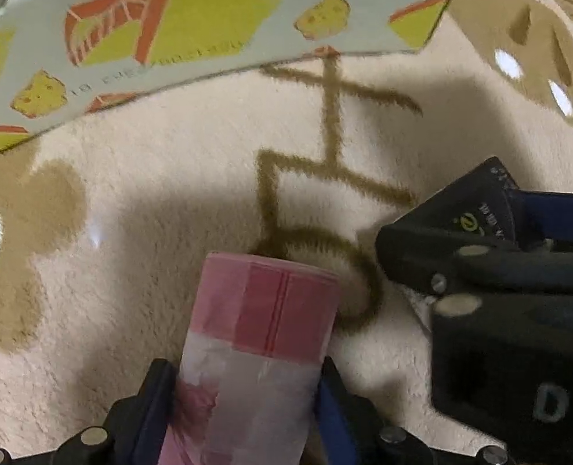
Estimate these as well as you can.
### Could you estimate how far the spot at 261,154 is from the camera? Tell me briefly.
Close to 14.7 centimeters.

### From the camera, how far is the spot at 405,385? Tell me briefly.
About 12.5 centimeters from the camera.

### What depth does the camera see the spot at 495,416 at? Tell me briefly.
Approximately 4.7 centimeters.

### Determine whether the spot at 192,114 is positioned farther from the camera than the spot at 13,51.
Yep.

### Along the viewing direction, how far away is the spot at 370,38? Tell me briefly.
Estimated at 15.2 centimeters.

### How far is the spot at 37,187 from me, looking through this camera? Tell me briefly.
Around 13.5 centimeters.

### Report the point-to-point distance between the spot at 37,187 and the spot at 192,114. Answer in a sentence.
I'd say 7.9 centimeters.

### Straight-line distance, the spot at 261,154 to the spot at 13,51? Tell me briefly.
Somewhere around 11.0 centimeters.

